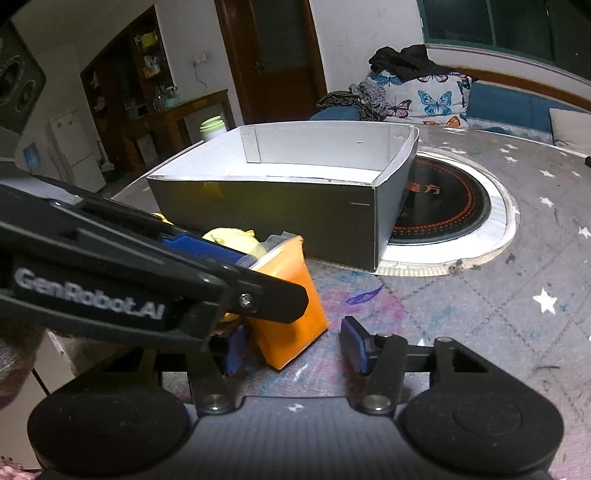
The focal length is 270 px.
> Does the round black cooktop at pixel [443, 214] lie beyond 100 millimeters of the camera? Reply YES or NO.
YES.
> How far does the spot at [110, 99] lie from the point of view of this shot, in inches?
114.6
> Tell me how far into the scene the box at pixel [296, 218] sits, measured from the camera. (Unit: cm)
21.0
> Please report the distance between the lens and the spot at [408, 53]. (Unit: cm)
125.2
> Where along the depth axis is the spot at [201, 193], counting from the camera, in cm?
24.8
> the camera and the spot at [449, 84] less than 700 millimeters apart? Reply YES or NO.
NO.
